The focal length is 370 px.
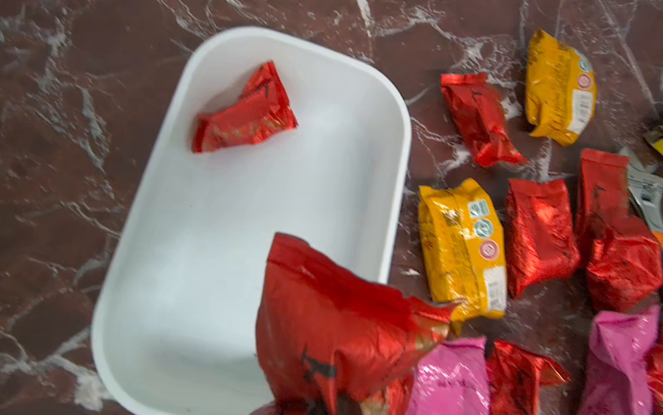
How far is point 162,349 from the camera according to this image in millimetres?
263

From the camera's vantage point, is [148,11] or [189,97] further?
[148,11]

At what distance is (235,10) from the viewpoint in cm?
34.1

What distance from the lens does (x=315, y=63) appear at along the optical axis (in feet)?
0.920

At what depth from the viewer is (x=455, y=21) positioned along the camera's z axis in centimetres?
38.5

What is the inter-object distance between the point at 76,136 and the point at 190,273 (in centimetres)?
13.6

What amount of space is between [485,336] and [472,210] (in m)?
0.104

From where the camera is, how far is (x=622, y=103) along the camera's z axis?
40.4cm

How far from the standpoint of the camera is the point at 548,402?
0.316m

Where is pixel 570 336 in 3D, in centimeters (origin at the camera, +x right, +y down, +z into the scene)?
(21.5, 10.8, 33.3)

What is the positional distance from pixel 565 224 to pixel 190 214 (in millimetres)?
316

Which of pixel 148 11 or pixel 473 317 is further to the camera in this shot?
pixel 148 11

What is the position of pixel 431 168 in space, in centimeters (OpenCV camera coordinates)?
(9.3, -3.4, 34.3)

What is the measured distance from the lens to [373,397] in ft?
0.303

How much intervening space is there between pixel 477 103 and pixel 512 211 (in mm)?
94

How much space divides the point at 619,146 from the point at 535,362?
0.256 meters

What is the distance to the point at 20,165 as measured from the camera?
10.97 inches

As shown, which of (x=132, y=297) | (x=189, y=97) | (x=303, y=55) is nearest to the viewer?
(x=132, y=297)

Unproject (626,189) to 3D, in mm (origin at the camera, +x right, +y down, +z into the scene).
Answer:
(285, -17, 356)

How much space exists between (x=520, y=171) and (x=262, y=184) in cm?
24.8

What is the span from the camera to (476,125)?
0.331m

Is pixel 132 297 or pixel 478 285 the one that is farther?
pixel 478 285

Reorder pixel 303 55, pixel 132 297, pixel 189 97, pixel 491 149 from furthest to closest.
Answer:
pixel 491 149 > pixel 303 55 > pixel 189 97 > pixel 132 297
